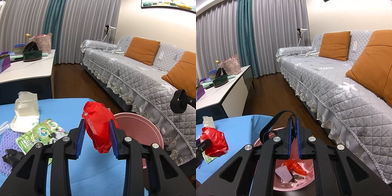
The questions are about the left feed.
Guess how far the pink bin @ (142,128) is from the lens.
Close to 37.6 centimetres.

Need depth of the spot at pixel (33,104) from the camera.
23.2 centimetres or so.

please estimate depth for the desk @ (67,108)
The desk @ (67,108) sits about 30.0 centimetres away.

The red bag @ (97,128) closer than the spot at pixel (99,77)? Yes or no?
Yes

